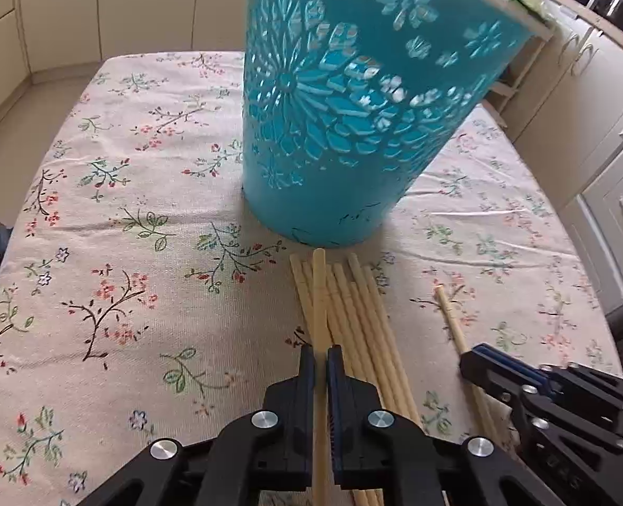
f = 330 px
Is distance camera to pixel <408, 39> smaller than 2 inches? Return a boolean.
false
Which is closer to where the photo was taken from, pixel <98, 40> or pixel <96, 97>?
pixel <96, 97>
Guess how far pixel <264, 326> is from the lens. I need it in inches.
6.3 inches
